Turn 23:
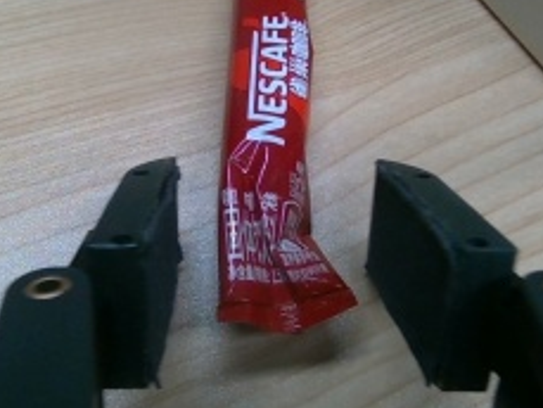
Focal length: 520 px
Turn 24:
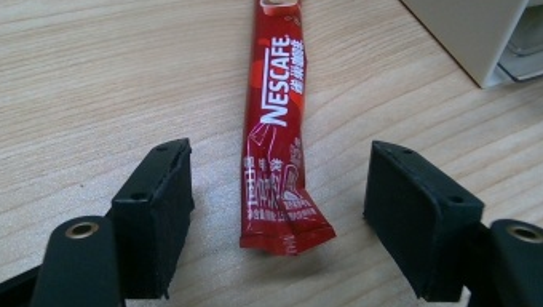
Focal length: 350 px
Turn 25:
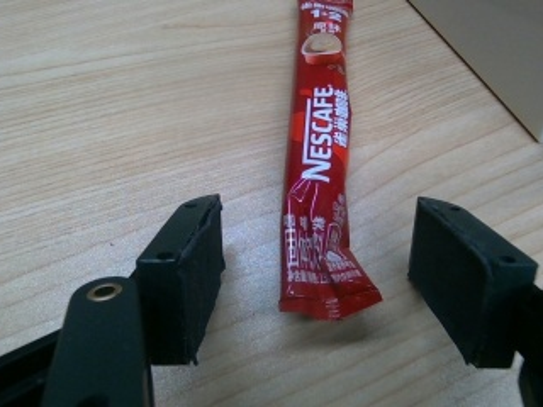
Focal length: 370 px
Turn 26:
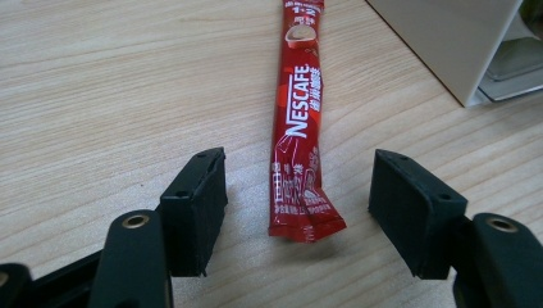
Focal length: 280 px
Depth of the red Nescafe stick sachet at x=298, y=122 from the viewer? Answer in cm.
About 11 cm.
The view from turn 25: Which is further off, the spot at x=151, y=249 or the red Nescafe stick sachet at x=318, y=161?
The red Nescafe stick sachet at x=318, y=161.
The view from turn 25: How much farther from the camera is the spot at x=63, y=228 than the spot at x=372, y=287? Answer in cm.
About 2 cm.
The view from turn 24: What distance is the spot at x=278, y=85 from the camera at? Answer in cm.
About 12 cm.
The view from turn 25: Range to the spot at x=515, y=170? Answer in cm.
About 12 cm.
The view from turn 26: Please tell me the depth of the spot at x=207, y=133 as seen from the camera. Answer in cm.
About 12 cm.
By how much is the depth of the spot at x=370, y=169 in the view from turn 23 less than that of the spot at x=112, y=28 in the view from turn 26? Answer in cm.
3 cm.
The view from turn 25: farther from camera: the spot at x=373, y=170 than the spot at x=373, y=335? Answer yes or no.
Yes.
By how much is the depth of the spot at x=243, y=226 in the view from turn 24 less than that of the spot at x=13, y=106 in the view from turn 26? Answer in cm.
4 cm.
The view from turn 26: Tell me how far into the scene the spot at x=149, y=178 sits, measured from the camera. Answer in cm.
About 11 cm.
